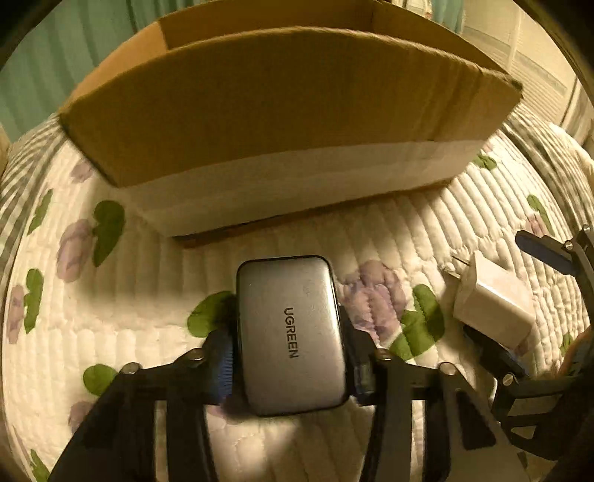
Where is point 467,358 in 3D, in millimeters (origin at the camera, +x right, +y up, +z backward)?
(105, -61, -92)

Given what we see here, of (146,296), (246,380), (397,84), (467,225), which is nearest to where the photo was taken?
(397,84)

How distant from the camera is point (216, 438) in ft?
0.245

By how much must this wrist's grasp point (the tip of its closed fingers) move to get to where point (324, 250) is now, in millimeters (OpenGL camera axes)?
(19, 37, 16)

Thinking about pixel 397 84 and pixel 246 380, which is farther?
pixel 246 380

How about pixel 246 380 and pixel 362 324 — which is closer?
pixel 246 380

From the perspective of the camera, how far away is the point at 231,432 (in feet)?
0.254

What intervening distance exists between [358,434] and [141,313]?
0.394 ft

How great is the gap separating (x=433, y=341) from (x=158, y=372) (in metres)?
0.131

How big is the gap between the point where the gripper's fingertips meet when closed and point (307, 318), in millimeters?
45

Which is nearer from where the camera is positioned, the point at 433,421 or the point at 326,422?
the point at 433,421

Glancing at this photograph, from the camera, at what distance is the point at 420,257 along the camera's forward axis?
0.114m

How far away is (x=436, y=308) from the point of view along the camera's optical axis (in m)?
0.104

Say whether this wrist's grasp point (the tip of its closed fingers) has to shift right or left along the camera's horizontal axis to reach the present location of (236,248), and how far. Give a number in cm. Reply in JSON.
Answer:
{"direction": "left", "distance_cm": 2.6}

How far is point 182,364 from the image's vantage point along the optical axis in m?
0.070

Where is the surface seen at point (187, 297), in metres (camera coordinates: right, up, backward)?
(-0.049, -0.021, -0.103)

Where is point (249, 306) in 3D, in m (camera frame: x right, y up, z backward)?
(-0.015, -0.021, -0.090)

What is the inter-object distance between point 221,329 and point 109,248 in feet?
0.279

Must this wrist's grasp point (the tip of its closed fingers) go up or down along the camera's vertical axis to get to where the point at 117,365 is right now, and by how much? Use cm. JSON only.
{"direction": "down", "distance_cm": 2.0}

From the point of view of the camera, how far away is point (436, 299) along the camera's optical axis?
0.105 m

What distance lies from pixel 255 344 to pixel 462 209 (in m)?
0.155

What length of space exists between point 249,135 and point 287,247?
6.8 cm

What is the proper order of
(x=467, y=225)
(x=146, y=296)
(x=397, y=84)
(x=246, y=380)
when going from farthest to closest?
(x=467, y=225), (x=146, y=296), (x=246, y=380), (x=397, y=84)

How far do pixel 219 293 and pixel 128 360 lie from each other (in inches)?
2.35

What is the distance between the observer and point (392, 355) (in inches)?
2.87

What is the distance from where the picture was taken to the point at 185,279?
0.106 meters

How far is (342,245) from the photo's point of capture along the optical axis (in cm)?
11.6
